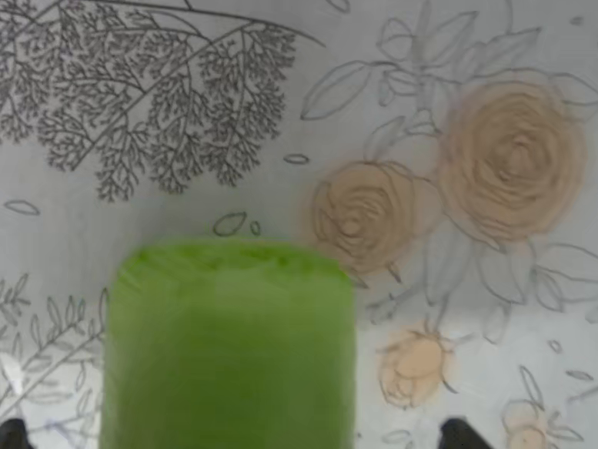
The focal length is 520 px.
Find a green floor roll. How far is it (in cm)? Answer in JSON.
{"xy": [225, 330], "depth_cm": 8.5}
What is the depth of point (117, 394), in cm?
8.9
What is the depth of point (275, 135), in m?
0.125
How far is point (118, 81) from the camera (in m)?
0.121
